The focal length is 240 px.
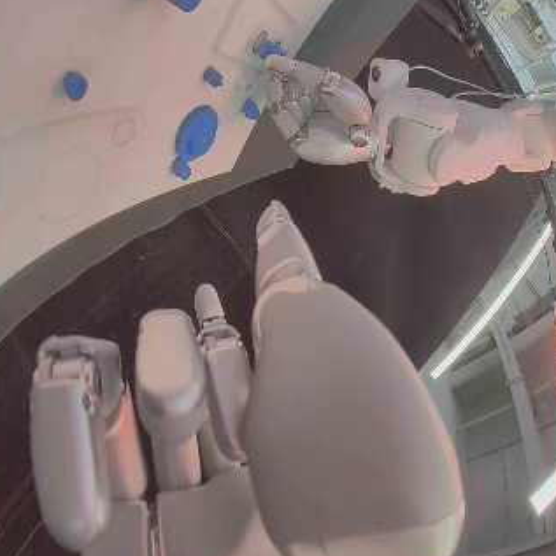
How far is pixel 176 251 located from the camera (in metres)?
0.739

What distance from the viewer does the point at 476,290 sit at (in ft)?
3.356

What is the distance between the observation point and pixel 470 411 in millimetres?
2029

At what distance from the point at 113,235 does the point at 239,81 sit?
220mm

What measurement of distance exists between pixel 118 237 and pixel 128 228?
0.057 feet

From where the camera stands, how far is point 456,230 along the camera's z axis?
0.979m

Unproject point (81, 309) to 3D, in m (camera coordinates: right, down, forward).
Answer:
(-0.595, 0.054, 0.570)

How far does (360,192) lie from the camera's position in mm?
994

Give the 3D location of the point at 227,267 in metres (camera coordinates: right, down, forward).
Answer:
(-0.178, -0.031, 0.824)

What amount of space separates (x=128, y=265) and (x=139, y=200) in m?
0.490

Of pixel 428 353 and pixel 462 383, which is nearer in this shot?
pixel 428 353

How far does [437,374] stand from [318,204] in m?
2.016

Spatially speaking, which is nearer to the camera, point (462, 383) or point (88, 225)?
point (88, 225)

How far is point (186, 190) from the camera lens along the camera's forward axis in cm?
35.0

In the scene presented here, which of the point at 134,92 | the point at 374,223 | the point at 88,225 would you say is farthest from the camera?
the point at 374,223

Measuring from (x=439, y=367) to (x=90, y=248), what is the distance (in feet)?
8.627

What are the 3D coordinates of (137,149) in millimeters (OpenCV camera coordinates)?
(-141, -109, 208)

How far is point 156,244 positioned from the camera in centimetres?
70.8

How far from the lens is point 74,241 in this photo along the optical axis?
0.640 ft

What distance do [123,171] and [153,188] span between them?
0.064m

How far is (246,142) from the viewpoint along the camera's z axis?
1.347 ft

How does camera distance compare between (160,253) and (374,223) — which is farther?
(374,223)

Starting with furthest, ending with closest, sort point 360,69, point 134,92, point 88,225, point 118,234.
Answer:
point 360,69
point 118,234
point 88,225
point 134,92
